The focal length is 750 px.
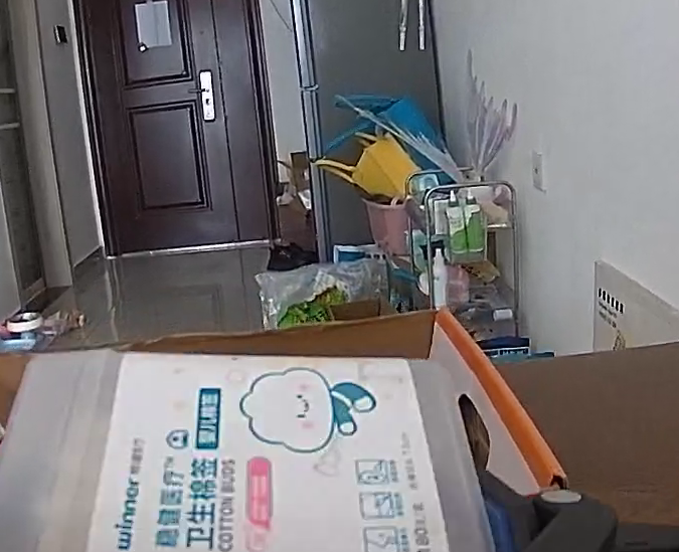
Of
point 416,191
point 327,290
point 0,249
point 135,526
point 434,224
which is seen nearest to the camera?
point 135,526

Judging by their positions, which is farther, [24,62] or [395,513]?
[24,62]

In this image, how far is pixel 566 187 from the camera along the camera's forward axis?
5.345 feet

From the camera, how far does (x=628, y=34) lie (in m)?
1.193

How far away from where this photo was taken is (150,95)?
456.1cm

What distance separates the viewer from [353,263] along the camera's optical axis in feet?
9.179

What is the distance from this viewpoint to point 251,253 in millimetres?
4540

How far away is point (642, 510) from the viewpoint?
0.354 m

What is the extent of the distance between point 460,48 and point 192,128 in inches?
98.52

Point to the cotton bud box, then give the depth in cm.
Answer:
(242,490), 10.5 cm

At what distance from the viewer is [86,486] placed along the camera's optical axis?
4.02 inches

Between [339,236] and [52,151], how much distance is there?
1799mm

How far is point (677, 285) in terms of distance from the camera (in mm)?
1131

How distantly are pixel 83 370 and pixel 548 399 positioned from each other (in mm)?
427

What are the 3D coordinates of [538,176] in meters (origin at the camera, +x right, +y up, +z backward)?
(0.498, 0.244, -1.810)

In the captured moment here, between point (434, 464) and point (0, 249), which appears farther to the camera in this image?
point (0, 249)

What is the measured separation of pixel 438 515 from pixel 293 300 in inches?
103.88

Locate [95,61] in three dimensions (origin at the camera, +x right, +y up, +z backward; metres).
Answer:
(-1.536, 1.383, -4.485)
